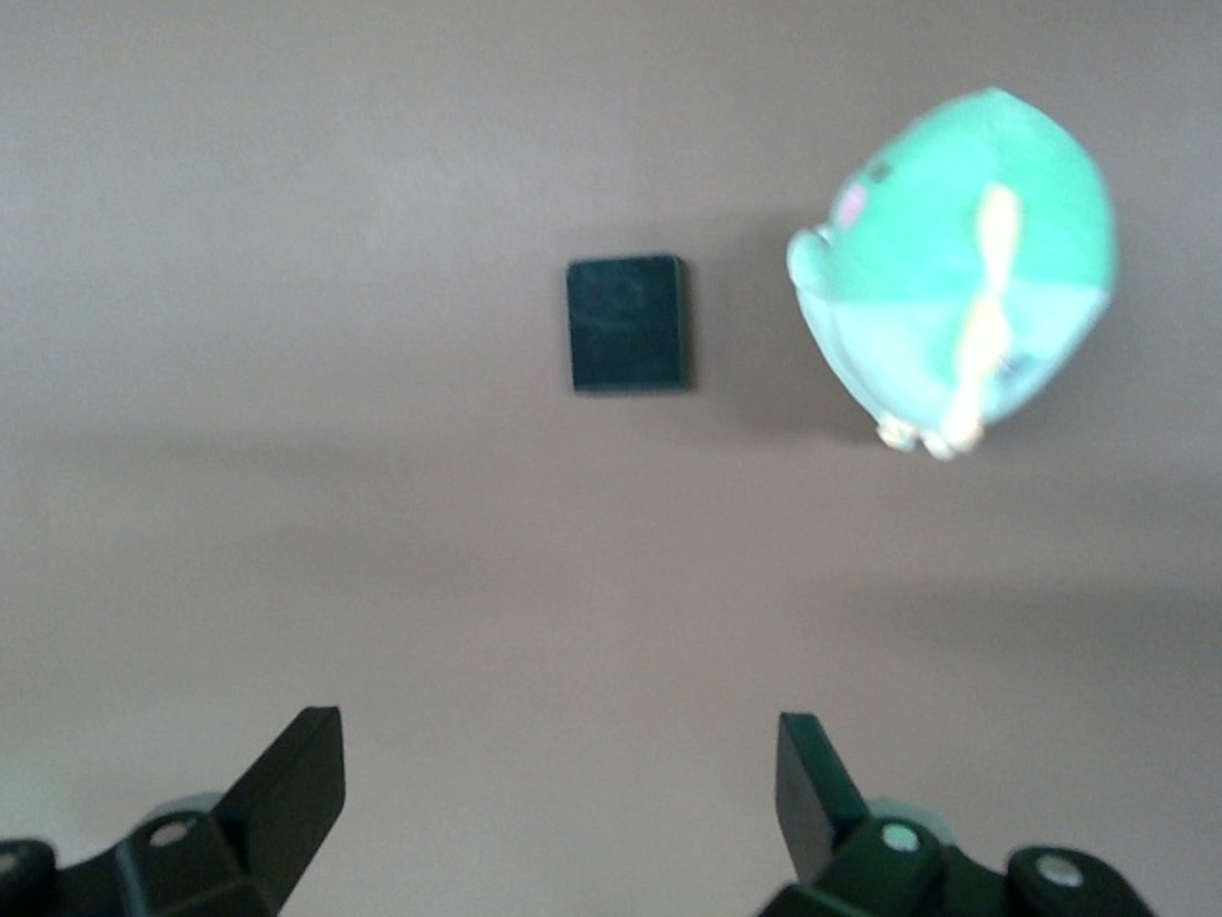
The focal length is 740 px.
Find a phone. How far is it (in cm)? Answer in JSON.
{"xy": [629, 321], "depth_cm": 45.5}
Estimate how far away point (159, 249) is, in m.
0.537
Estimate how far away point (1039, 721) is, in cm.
46.2
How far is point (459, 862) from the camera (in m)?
0.592
